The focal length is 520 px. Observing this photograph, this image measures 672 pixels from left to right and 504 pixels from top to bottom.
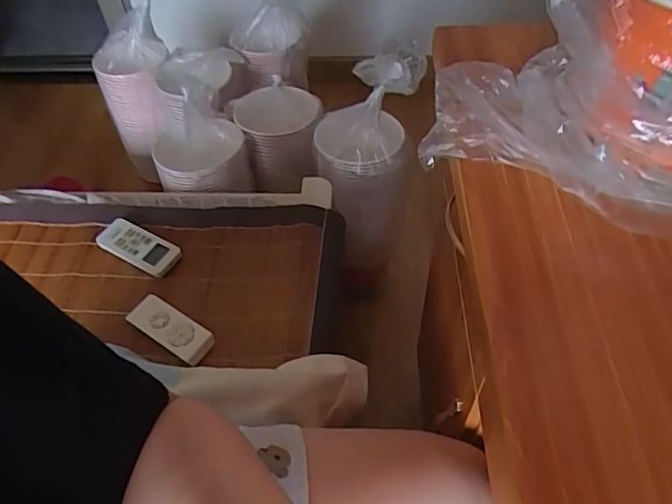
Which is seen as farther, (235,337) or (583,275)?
(235,337)

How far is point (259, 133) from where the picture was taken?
0.915 m

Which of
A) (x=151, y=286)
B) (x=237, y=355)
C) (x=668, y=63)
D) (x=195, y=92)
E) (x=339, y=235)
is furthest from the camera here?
(x=195, y=92)

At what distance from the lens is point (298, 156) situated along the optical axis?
904 millimetres

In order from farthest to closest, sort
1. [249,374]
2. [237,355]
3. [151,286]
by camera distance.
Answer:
[151,286]
[237,355]
[249,374]

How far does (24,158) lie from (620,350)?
71.75 inches

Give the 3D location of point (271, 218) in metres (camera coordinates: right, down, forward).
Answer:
(-0.101, -0.051, 0.802)

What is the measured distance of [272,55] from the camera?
3.322ft

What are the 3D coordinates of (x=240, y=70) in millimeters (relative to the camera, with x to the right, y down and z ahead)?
(-199, -377, 1075)

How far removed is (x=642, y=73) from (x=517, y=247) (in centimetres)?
13.0

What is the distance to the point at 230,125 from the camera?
0.915 meters

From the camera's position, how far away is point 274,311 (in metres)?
0.695

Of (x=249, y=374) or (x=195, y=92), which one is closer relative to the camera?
(x=249, y=374)

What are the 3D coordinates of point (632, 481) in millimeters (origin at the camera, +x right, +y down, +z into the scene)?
(148, 114, 257)

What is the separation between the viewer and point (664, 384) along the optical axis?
286 mm

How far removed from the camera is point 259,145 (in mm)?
915

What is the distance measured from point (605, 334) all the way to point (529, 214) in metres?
0.105

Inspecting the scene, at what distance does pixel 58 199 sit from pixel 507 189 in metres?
0.740

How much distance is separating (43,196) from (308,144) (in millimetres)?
447

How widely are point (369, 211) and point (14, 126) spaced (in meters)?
1.288

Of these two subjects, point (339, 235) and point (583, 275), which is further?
point (339, 235)

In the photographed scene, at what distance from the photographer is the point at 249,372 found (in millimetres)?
590

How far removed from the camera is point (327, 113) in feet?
3.018
